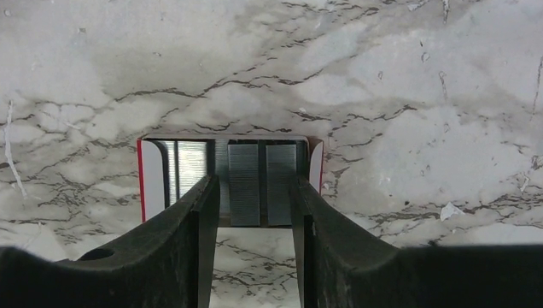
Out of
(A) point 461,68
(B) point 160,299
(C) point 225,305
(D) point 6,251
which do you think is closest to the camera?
(D) point 6,251

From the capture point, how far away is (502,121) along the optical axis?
0.502ft

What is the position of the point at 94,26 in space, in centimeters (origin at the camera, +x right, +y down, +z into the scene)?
(-7.0, -5.0, 14.3)

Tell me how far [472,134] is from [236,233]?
4.35 inches

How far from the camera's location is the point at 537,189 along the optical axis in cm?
16.2

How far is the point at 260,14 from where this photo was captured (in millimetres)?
141

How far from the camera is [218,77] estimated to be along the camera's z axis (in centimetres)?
14.9

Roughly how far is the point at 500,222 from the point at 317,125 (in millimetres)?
95

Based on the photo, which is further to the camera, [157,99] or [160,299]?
[157,99]

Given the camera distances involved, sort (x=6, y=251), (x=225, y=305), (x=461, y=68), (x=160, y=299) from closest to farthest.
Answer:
(x=6, y=251) → (x=160, y=299) → (x=461, y=68) → (x=225, y=305)

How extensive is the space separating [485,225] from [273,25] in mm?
129

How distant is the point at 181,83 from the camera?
14.9 cm

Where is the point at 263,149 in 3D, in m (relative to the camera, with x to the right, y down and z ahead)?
(-0.003, -0.002, 0.151)

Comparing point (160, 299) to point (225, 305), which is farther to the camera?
point (225, 305)

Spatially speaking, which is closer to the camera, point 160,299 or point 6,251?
point 6,251

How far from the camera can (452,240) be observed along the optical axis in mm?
170

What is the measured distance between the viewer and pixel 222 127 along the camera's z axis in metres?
0.155

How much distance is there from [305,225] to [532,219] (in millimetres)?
131

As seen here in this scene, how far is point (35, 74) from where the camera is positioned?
5.85 inches

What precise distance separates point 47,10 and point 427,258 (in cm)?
16.2

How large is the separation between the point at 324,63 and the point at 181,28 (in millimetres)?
58

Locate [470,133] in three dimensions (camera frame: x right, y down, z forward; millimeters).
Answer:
(84, -9, 155)

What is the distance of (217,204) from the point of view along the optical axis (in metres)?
0.138
